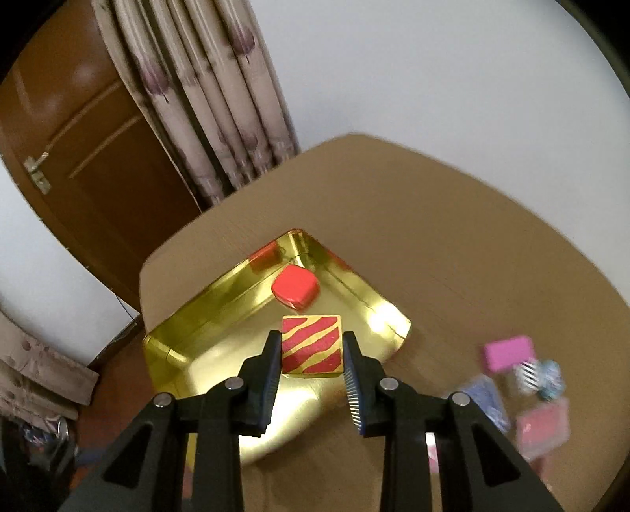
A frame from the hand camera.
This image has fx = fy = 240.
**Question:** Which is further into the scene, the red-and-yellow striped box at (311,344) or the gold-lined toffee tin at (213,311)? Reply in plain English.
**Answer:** Of the red-and-yellow striped box at (311,344) and the gold-lined toffee tin at (213,311), the one farther from the camera is the gold-lined toffee tin.

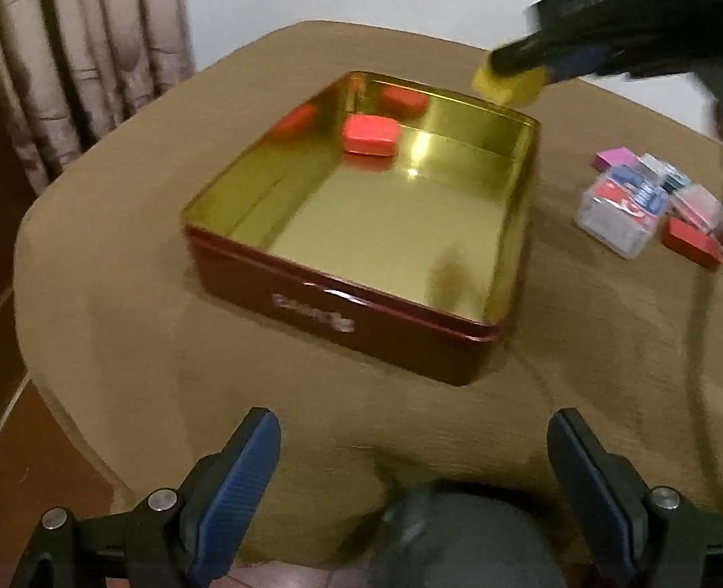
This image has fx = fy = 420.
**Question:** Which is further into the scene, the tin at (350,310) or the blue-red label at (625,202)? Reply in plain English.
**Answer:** Of the tin at (350,310) and the blue-red label at (625,202), the one farther from the camera is the blue-red label.

